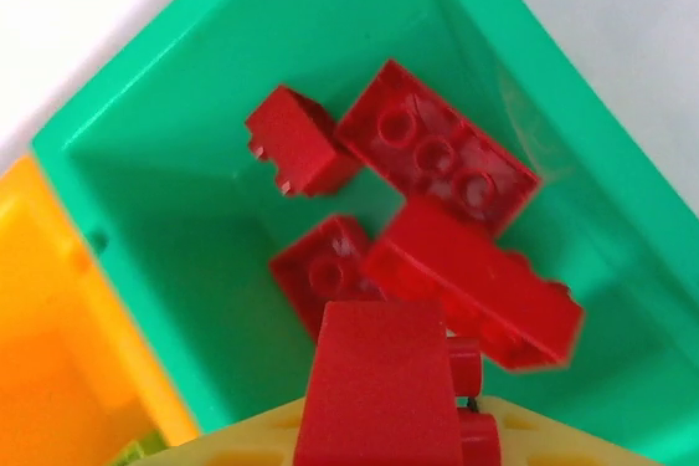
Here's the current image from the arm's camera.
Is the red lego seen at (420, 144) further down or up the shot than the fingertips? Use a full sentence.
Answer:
In the shot, the red lego seen at (420, 144) appears further up.
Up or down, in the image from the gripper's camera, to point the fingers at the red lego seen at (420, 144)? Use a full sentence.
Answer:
To aim directly at the red lego seen at (420, 144), the end effector must shift, in its own camera frame, up.
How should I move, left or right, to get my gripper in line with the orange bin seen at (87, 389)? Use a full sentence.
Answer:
Relative to the end effector, the orange bin seen at (87, 389) falls on the left.
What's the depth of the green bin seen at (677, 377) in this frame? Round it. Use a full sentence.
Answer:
Along the camera's viewing axis, the green bin seen at (677, 377) is 14 cm out.
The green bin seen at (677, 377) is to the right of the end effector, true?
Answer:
yes
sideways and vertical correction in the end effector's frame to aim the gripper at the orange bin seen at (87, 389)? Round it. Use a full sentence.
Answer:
The alignment correction needed for the orange bin seen at (87, 389) in the gripper's own frame is 14 cm to the left and 9 cm down.
